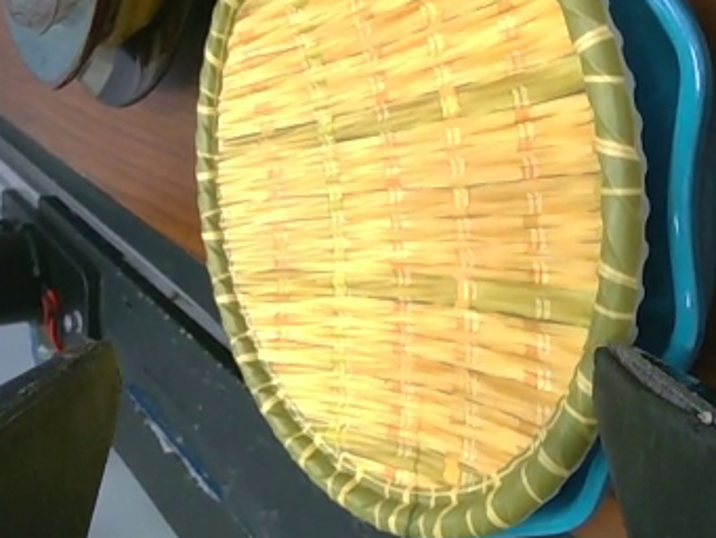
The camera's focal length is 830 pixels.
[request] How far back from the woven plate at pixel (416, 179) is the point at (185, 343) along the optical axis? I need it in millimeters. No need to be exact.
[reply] Depth difference is 180 mm.
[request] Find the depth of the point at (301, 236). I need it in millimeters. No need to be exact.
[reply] Depth: 258 mm.
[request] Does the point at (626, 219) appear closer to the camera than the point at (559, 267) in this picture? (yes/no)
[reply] Yes
